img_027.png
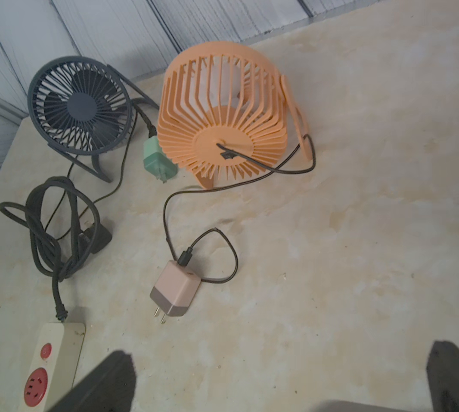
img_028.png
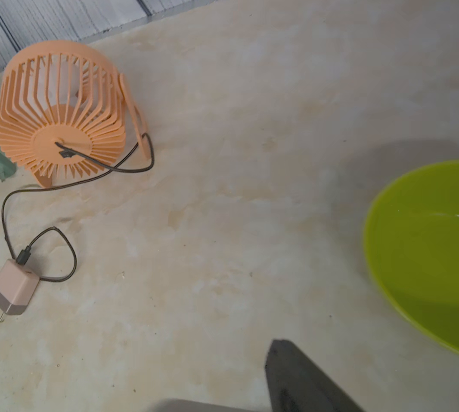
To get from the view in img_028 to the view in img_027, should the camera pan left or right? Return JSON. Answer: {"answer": "left"}
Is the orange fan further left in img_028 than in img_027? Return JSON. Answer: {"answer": "yes"}
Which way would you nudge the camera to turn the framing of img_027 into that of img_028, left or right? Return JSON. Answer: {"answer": "right"}
